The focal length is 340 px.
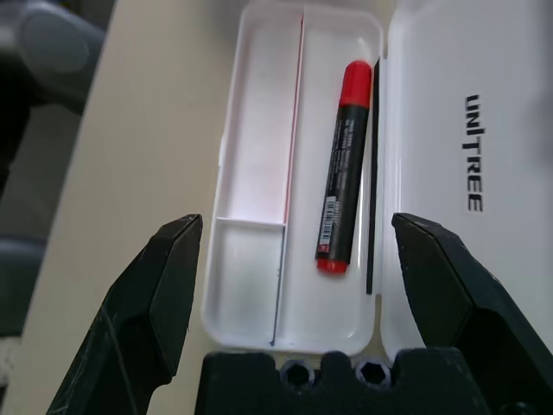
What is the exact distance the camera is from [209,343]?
0.18 m

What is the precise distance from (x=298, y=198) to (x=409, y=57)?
0.10 metres

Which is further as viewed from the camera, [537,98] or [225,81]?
[225,81]

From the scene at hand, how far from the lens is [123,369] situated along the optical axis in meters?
0.07

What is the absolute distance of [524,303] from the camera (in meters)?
0.12

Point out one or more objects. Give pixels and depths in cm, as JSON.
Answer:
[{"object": "red marker", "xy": [343, 173], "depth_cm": 18.7}]

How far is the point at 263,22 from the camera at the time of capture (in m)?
0.23

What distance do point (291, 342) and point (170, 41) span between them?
0.20 meters

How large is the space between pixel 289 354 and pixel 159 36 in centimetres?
21.1

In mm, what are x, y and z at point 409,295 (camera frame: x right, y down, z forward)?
(45, 29, 111)

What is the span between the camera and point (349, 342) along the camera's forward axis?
0.587ft

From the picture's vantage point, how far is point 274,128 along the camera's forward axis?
0.21 m

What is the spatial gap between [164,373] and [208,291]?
93 millimetres

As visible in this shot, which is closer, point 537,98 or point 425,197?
point 537,98

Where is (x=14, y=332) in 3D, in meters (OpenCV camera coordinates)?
(-0.253, 0.123, 0.331)

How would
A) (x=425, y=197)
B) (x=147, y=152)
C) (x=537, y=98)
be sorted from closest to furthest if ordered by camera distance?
(x=537, y=98), (x=425, y=197), (x=147, y=152)

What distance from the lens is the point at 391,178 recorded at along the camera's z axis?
19.1 centimetres

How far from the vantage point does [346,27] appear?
228 millimetres
